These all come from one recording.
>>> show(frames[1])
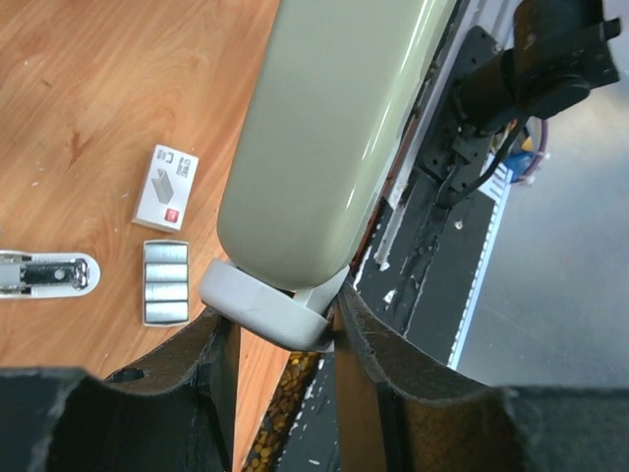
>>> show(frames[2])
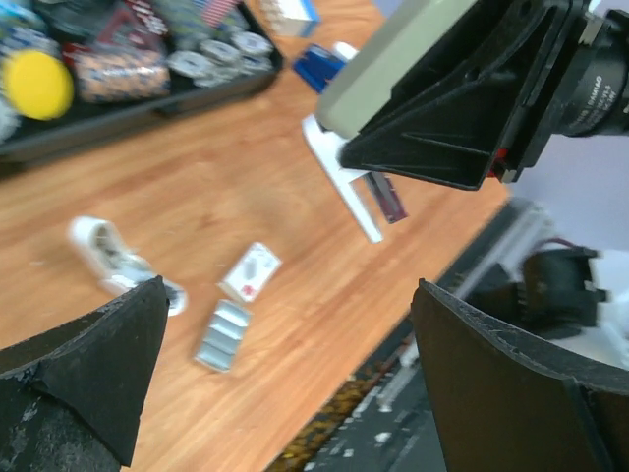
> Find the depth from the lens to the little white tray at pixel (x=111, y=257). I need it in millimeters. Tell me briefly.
About 309 mm.
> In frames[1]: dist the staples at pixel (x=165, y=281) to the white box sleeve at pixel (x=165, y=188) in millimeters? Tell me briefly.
Estimated: 63 mm.
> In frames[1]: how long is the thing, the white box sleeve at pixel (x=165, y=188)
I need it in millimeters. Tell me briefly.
57 mm or so.
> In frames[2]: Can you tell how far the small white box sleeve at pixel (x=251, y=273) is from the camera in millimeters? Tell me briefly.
It's 386 mm away.
